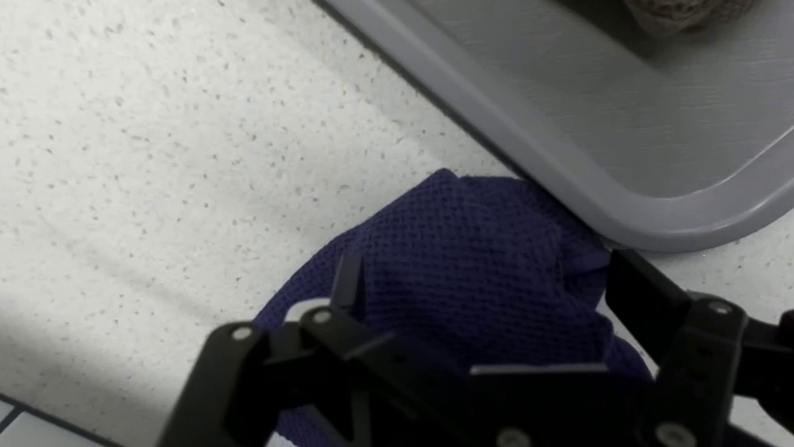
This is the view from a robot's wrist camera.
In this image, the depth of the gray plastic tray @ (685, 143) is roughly 193 millimetres.
